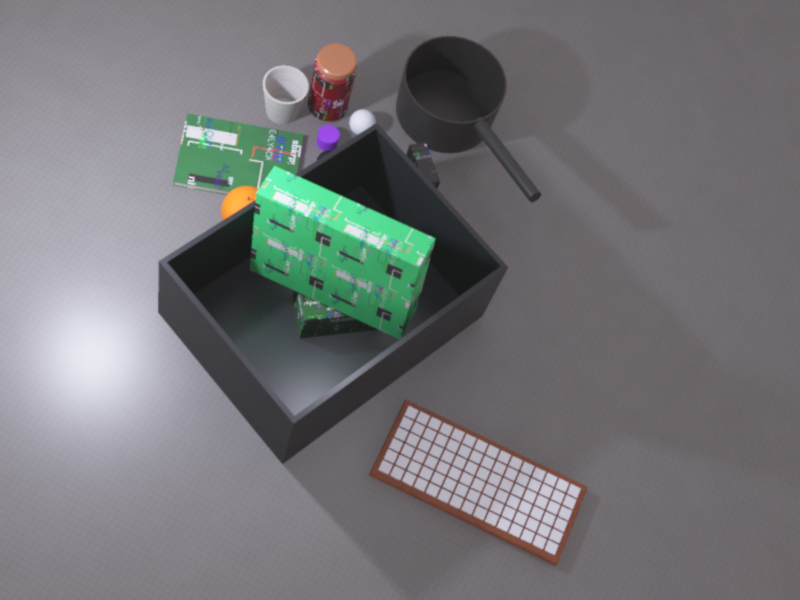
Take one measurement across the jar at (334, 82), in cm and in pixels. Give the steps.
Physical size ≈ 6.5 cm
Endpoints: (312, 78), (352, 86)
Size in pixels = √((352 − 312)² + (86 − 78)²) = 41 px
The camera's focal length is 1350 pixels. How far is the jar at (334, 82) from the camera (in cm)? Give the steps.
Depth = focal length × physical size / size in pixels = 1350 × 6.5 / 41 = 214.0 cm
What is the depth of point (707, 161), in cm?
230.7
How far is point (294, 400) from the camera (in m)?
1.991
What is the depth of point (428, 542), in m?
1.935
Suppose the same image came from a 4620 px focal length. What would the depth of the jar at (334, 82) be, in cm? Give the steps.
Depth = focal length × physical size / size in pixels = 4620 × 6.5 / 41 = 732.4 cm
